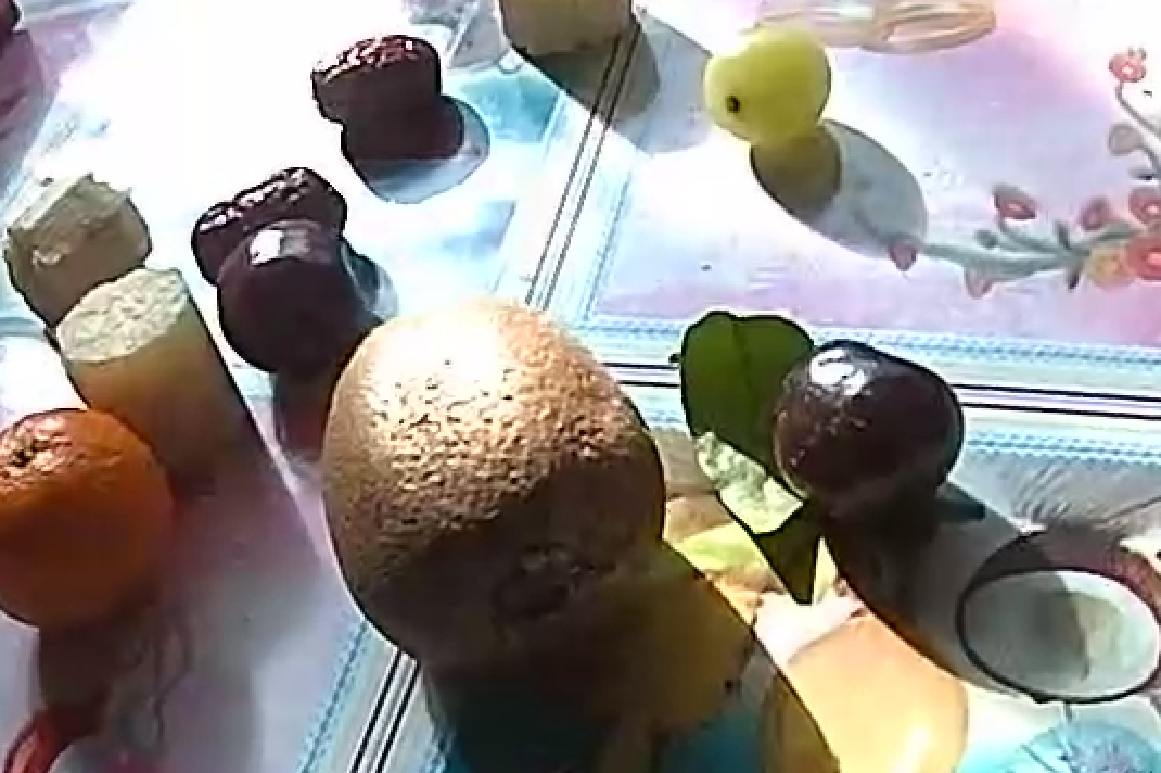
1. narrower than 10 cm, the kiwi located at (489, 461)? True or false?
True
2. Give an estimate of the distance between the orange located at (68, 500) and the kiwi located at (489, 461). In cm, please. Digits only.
7.4
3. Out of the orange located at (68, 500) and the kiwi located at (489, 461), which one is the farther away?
orange
